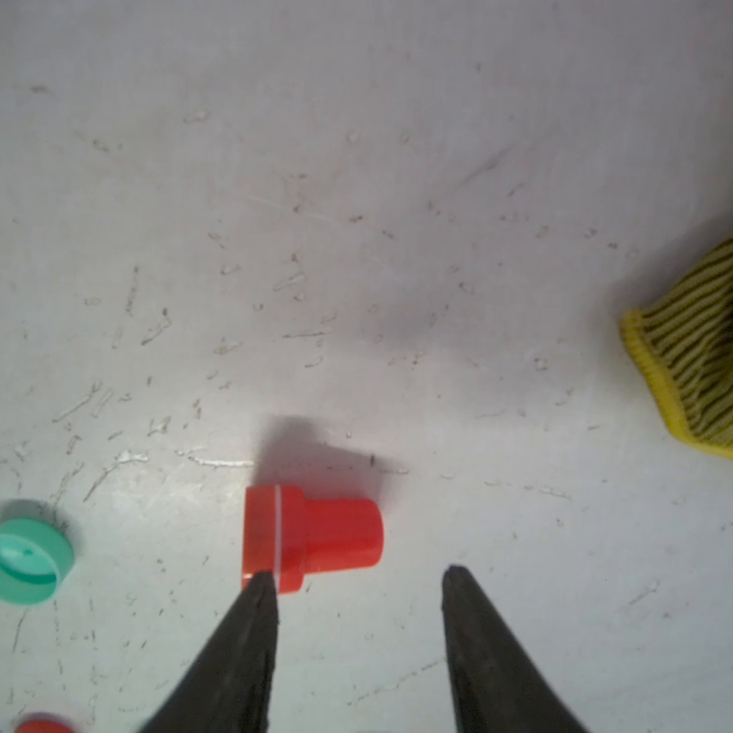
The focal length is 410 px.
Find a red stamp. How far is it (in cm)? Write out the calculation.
Position in the image: (311, 539)
Edge pixels: (243, 537), (383, 543)
Size in the image = sqrt((383 - 243)^2 + (543 - 537)^2) = 140 px
Actual size: about 4.0 cm
Depth = focal length * actual size / size in the image = 410 * 4.0 / 140 = 11.7 cm
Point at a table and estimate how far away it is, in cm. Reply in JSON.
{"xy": [350, 254], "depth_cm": 10.4}
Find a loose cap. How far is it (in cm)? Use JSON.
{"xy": [23, 561], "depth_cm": 13.3}
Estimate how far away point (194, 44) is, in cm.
8.9
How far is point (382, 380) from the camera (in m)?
0.116
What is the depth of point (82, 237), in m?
0.102
